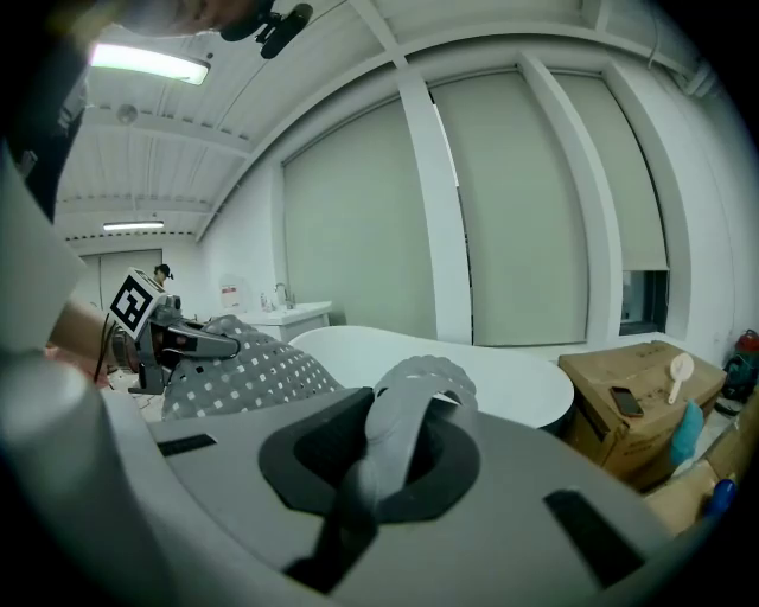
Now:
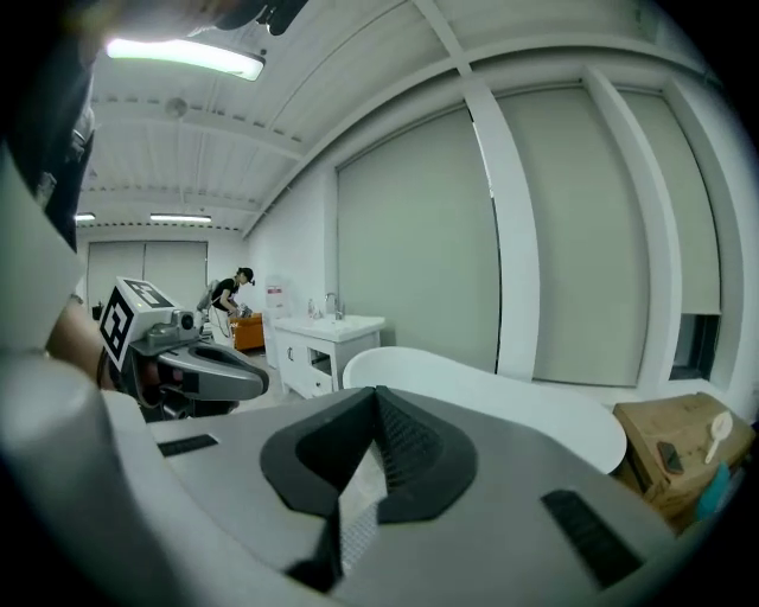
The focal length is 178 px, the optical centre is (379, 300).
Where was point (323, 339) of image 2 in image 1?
[269, 325]
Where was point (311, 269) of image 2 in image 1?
[261, 264]
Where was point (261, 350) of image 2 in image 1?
hidden
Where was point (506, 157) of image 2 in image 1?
[433, 141]
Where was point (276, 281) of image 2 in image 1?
[230, 280]
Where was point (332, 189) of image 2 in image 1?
[279, 184]
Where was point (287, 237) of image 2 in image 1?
[238, 235]
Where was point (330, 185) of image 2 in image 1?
[277, 180]
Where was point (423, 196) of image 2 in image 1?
[360, 184]
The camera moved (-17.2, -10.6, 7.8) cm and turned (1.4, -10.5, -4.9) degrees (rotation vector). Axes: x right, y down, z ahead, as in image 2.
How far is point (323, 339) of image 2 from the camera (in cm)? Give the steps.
Same point in image 1: (269, 325)
Lens distortion: too large to triangulate
Depth by eye ~ 109.1 cm
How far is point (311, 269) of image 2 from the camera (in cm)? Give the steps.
Same point in image 1: (261, 264)
Lens distortion: too large to triangulate
Depth by eye ~ 194.5 cm
